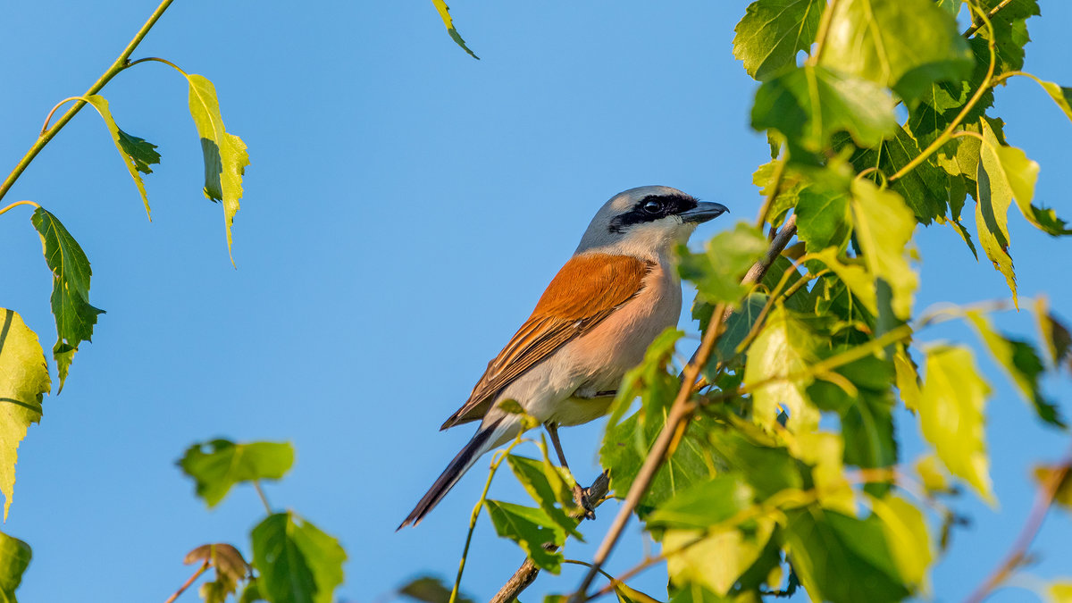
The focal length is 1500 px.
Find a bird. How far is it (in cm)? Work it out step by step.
Position in the image: (581, 327)
Edge pixels: (401, 527), (687, 196)
Size in the image = √((687 - 401)² + (527 - 196)²) = 437 px
True size ≈ 16.3 cm
Distance from the camera = focal length · true size / size in the image = 1500 · 16.3 / 437 = 55.9 cm
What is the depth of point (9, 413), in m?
0.375
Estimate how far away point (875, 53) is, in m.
0.289
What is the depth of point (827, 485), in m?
0.277
